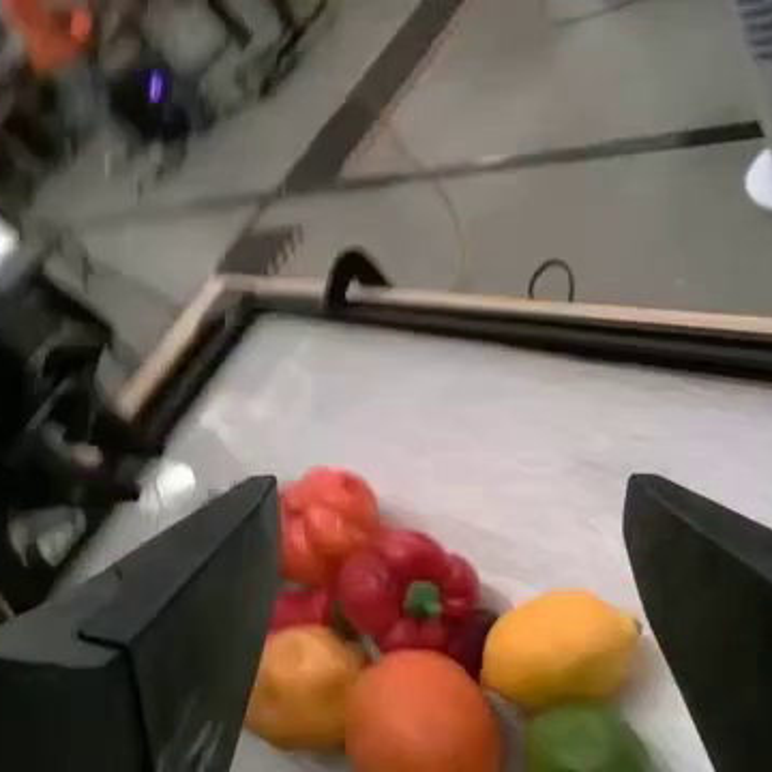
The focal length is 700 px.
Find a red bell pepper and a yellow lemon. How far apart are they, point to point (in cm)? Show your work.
Red bell pepper: at (406, 590), depth ≈ 37.9 cm
Yellow lemon: at (562, 642), depth ≈ 31.9 cm
Difference across the image ≈ 7.1 cm
Depth difference = 37.9 - 31.9 = 6.0 cm
Straight-line distance = √(difference across the image² + depth difference²) = √(7.1² + 6.0²) = 9.3 cm
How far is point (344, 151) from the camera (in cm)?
339.6
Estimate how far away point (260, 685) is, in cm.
38.6
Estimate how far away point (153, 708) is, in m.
0.063
